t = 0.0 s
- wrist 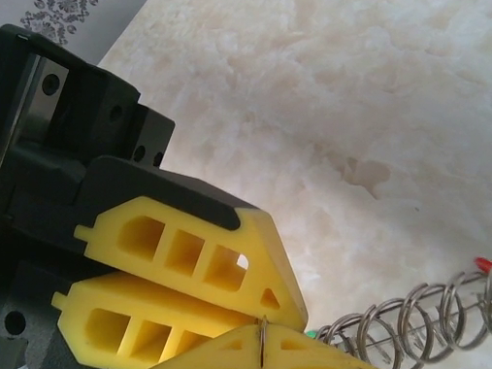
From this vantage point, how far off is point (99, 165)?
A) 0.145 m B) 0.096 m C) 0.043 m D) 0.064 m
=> B)
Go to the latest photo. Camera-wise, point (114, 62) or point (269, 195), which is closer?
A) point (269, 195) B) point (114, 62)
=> A)
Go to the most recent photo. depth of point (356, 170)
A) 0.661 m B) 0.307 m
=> B)
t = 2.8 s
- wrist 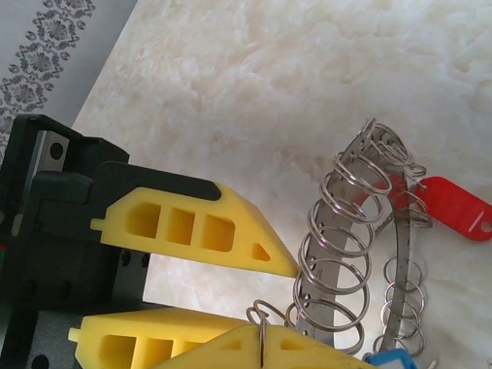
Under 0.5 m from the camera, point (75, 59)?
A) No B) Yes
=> A)
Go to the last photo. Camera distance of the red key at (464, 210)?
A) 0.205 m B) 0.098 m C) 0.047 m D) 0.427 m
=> A)
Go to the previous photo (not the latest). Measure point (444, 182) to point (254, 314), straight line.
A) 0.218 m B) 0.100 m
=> A)
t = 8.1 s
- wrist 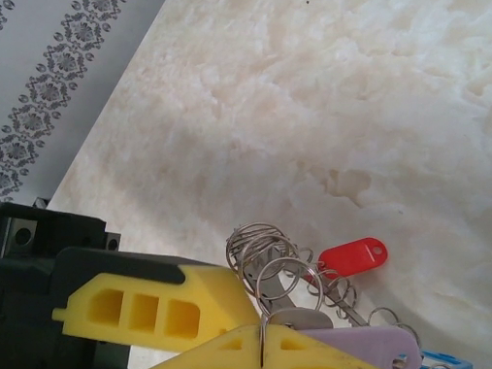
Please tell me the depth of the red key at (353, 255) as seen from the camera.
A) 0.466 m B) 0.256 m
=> B)
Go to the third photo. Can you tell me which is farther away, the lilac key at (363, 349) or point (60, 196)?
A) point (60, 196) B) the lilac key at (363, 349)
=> A)
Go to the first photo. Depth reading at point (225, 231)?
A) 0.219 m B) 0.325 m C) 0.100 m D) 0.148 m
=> C)
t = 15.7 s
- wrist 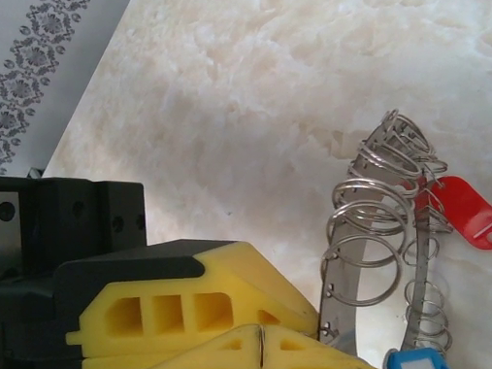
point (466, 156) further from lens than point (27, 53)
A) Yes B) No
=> B)
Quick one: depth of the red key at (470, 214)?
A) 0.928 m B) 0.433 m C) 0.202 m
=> C)
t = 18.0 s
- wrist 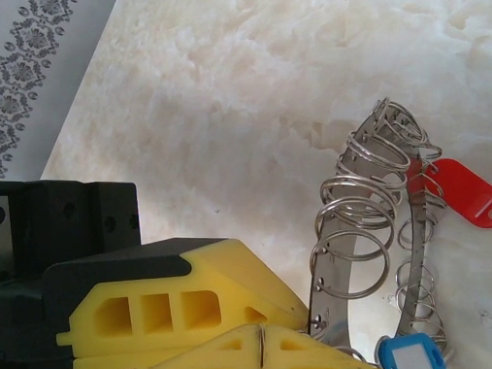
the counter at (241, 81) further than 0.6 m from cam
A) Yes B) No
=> B)
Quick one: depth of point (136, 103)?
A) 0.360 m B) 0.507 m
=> B)
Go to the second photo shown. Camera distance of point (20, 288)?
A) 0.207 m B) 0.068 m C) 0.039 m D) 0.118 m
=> D)
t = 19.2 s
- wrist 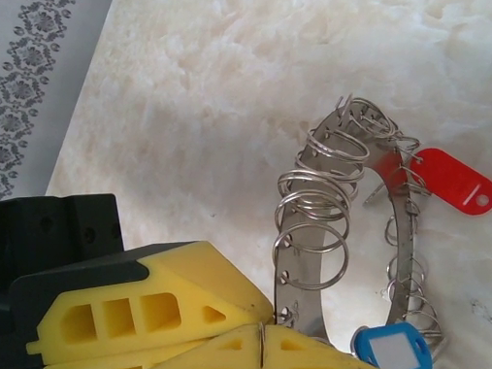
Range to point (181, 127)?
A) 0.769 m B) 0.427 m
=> B)
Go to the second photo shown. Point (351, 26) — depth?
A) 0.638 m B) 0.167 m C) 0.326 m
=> C)
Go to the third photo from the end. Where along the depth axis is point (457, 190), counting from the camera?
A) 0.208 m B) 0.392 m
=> A)
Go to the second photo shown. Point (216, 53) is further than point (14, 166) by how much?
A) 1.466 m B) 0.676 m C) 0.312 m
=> C)
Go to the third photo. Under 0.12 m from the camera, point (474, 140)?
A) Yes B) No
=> B)
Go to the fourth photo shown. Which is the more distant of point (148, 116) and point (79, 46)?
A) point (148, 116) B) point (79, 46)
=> B)
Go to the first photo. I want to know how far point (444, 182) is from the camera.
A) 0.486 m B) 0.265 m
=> B)
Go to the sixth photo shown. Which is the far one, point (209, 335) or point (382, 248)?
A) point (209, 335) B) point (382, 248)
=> B)
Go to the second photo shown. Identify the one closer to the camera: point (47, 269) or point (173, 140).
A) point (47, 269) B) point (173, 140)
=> A)
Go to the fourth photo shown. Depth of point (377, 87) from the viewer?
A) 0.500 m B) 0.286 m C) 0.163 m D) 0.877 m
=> B)
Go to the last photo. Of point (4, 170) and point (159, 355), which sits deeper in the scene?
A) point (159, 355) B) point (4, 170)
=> B)
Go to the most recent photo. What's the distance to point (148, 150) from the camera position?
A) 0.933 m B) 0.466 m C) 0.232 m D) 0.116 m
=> B)
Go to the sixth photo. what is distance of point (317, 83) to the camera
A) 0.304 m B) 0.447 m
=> A)
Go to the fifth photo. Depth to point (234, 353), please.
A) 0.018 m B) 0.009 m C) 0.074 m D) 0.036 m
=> C)
